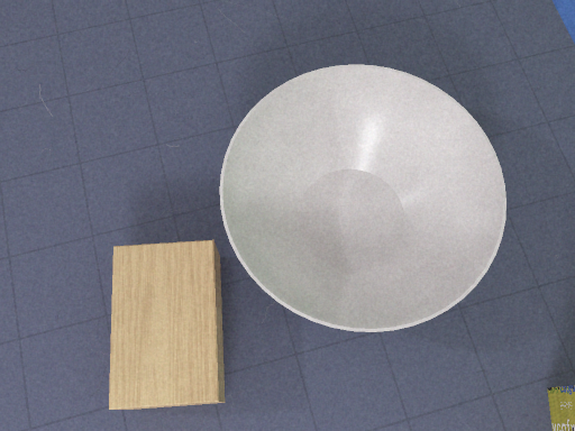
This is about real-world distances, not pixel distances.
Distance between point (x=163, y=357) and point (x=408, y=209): 159 millimeters
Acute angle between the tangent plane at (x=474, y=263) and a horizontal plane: 64°
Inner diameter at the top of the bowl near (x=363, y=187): 140 millimeters
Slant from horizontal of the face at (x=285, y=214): 39°
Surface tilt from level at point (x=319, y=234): 0°
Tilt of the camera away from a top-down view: 19°
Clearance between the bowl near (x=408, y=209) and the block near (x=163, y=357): 12 millimeters
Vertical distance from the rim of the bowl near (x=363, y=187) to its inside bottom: 48 millimeters
